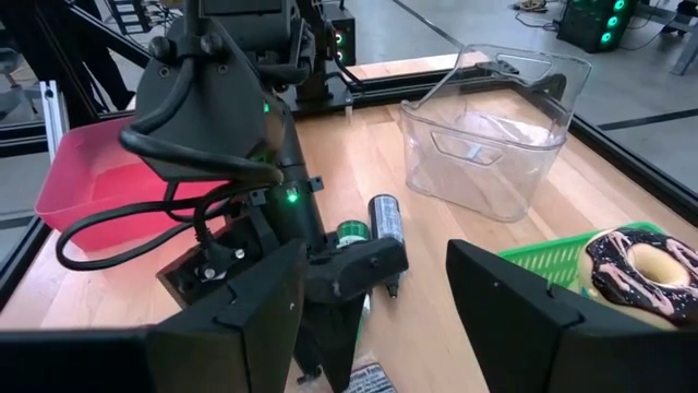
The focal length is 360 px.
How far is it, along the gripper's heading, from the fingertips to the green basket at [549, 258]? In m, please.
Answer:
Still 0.170 metres.
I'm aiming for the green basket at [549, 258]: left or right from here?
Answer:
right
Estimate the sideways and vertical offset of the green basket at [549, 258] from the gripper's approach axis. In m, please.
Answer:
Move 0.164 metres to the right and 0.104 metres down.
